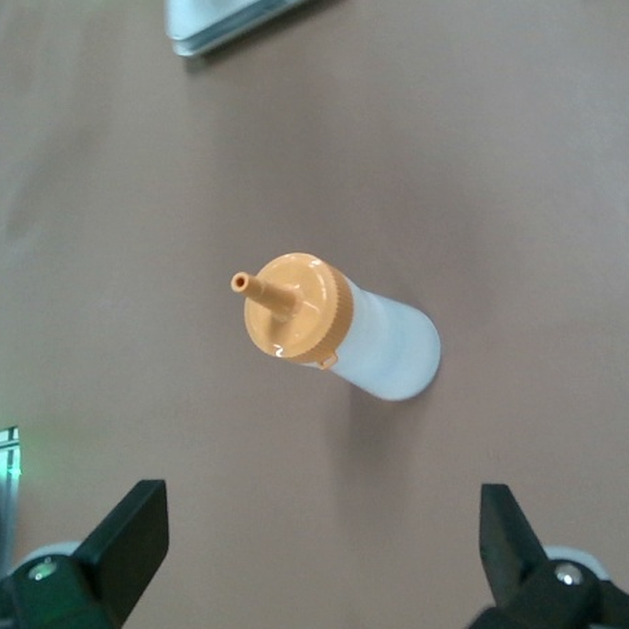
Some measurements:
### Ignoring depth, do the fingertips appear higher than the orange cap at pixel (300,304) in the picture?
no

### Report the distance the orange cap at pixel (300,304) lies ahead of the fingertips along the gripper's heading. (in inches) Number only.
3.8

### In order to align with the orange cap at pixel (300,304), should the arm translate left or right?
left

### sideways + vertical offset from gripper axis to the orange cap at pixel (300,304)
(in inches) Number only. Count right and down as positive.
-0.7, -1.9

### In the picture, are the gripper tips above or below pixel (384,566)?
above

